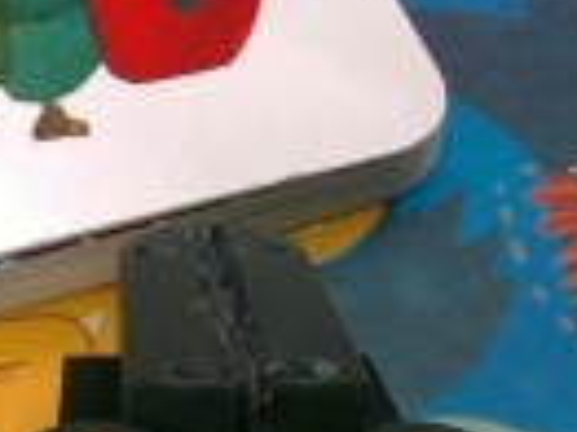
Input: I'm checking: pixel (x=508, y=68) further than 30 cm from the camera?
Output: no
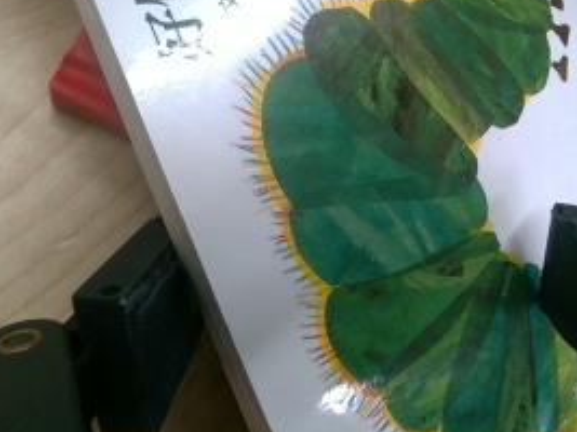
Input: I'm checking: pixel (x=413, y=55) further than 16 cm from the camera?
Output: no
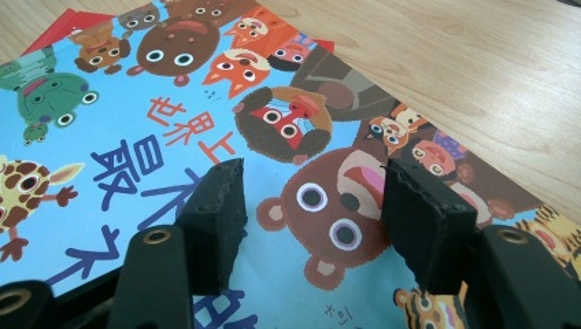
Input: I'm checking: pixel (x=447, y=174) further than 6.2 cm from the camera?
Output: yes
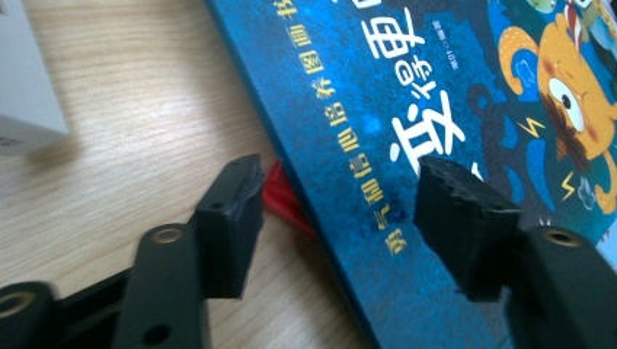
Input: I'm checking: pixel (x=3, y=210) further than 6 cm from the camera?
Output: yes
